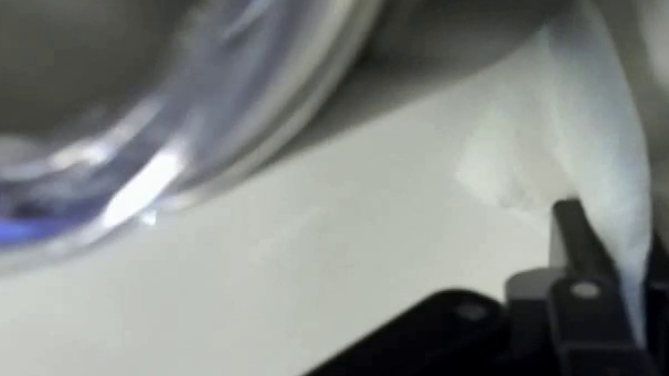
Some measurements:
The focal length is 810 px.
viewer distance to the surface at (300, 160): 202 millimetres
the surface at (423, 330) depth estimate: 115 millimetres
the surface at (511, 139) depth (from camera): 175 millimetres
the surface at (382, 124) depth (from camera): 189 millimetres
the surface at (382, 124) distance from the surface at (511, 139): 31 millimetres
